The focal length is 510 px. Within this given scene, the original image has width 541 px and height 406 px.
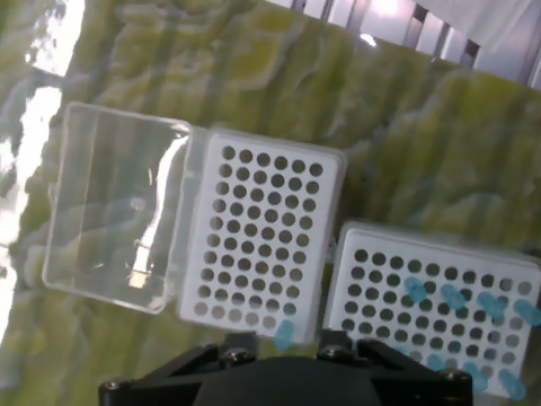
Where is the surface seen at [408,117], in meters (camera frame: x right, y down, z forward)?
(0.091, -0.056, 0.332)

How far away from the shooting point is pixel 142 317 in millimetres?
364

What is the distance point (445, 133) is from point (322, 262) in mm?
123

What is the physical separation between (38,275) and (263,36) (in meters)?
0.228

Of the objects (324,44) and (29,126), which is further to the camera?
(29,126)

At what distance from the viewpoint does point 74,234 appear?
0.363m

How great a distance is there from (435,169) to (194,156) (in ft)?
0.531

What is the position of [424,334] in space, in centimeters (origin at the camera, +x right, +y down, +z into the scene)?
(8.6, 7.4, 28.3)

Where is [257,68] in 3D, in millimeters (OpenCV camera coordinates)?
(-9, -90, 340)

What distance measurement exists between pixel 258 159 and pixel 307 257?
0.063 meters

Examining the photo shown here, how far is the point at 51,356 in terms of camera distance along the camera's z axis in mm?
374

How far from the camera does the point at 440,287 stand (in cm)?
28.1

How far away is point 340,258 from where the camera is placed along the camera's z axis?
0.290 meters

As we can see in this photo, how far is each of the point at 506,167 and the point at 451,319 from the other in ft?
0.375

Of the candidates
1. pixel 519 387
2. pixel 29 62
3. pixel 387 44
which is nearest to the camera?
pixel 519 387

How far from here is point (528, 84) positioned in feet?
1.065

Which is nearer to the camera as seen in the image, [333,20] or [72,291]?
[333,20]

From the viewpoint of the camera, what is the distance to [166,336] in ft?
1.194

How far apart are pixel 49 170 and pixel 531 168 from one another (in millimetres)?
325

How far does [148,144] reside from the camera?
352mm

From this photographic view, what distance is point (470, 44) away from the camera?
12.82 inches

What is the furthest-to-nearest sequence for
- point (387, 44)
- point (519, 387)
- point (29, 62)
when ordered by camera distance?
point (29, 62), point (387, 44), point (519, 387)

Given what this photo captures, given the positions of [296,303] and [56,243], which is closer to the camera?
[296,303]
